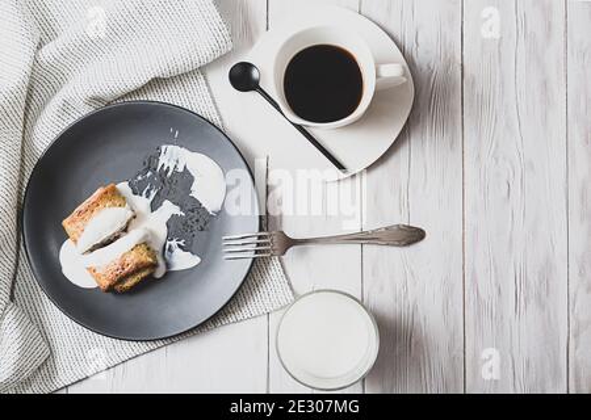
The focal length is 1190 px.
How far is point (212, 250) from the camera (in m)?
1.06
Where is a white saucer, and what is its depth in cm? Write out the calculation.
Position in the image: (376, 117)
Edges: (305, 9), (373, 162)
Size in the image = √((373 − 305)² + (162 − 9)²) = 167 px
Physical size ≈ 14.6 cm
Distance from the camera = focal length × physical size / size in the image = 1190 × 14.6 / 167 = 104.0 cm
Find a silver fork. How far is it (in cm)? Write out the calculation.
Position in the image: (285, 243)
Edges: (222, 246), (424, 232)
Size in the image = √((424 − 222)² + (246 − 232)²) = 202 px
Physical size ≈ 17.8 cm
Distance from the camera = focal length × physical size / size in the image = 1190 × 17.8 / 202 = 104.9 cm
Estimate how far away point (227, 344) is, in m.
1.06
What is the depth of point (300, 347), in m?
1.03
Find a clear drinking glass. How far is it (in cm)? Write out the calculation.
Position in the image: (327, 340)
Edges: (277, 328), (377, 351)
Size in the image = √((377 − 277)² + (351 − 328)²) = 103 px
Physical size ≈ 8.8 cm
Distance from the camera = focal length × physical size / size in the image = 1190 × 8.8 / 103 = 101.7 cm
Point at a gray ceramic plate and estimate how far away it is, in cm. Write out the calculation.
Position in the image: (120, 162)
Edges: (96, 112), (170, 335)
Size in the image = √((170 − 96)² + (335 − 112)²) = 235 px
Physical size ≈ 21.0 cm
Distance from the camera = focal length × physical size / size in the image = 1190 × 21.0 / 235 = 106.3 cm
